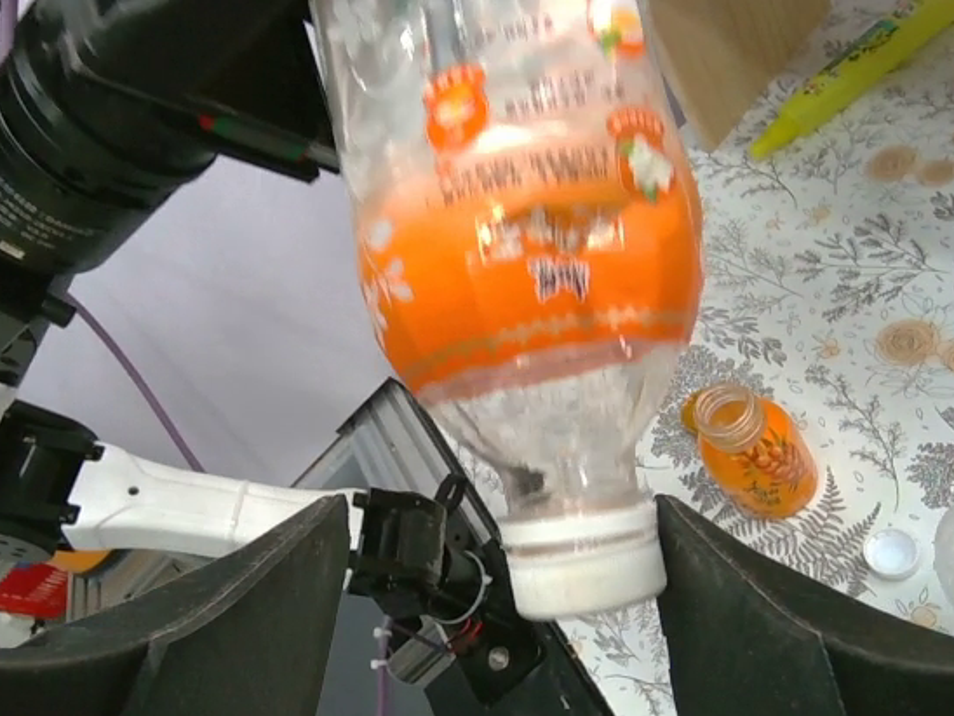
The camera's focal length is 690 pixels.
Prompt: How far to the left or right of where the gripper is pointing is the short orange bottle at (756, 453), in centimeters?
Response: right: 15.7 centimeters

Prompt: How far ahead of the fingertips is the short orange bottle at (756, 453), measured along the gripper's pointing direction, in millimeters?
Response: 178 millimeters

